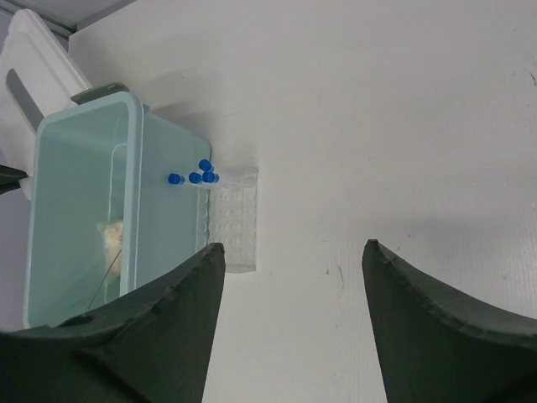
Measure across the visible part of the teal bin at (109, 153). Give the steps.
Physical size ≈ 22.4 cm
Edges: (32, 206), (195, 218)
Apparent size = √((195 − 32)² + (218 − 206)²) = 163 px
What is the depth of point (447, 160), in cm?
35.5
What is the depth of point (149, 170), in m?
0.400
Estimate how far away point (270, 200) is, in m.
0.463
